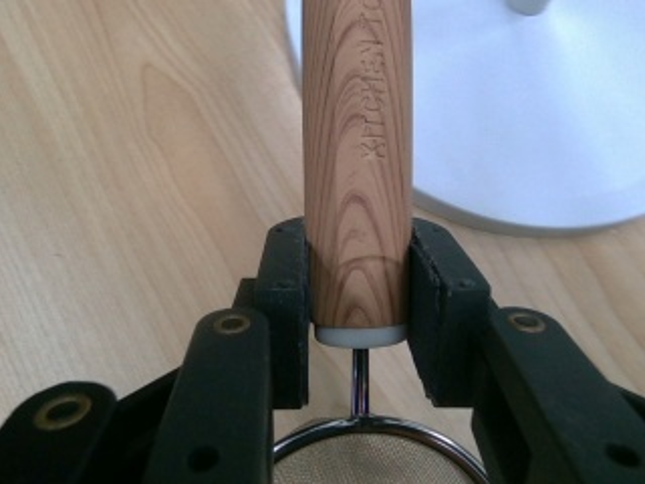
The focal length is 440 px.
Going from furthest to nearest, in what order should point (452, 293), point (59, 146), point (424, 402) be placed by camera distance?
1. point (59, 146)
2. point (424, 402)
3. point (452, 293)

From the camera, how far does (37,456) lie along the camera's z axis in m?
0.051

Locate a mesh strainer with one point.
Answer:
(377,458)

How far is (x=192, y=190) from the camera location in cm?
17.4

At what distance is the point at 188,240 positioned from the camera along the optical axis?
169mm

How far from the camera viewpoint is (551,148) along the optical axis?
6.70 inches

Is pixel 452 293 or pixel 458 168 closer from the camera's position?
pixel 452 293

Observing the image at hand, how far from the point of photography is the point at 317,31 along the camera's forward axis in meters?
0.088

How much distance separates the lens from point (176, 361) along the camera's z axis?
159 mm

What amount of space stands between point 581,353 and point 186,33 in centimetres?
19.2

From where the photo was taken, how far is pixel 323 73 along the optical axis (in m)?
0.088

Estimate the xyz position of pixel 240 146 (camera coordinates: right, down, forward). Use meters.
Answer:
(-0.033, -0.039, 0.179)

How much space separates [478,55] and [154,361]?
6.91 inches

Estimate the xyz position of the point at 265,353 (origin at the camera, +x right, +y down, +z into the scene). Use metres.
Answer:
(-0.009, 0.017, 0.065)

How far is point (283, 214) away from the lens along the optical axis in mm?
172

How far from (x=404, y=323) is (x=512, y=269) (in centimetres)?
9.6
